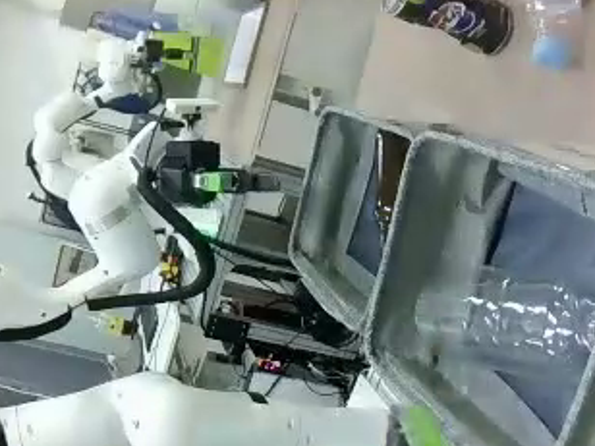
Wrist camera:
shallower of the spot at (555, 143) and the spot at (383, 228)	the spot at (555, 143)
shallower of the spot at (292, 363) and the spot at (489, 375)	the spot at (489, 375)
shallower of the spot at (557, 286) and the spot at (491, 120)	the spot at (557, 286)
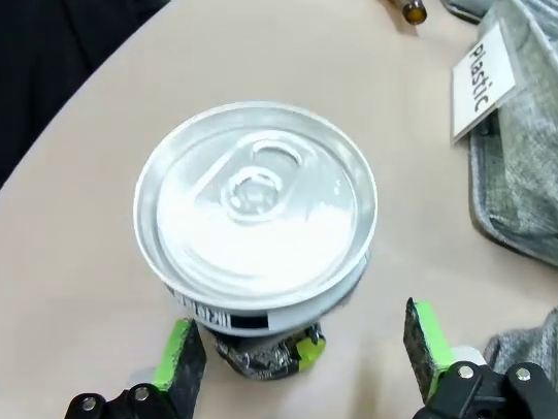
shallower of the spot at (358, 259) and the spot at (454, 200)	the spot at (358, 259)
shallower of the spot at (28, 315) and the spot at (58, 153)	the spot at (28, 315)
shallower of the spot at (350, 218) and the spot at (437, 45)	the spot at (350, 218)
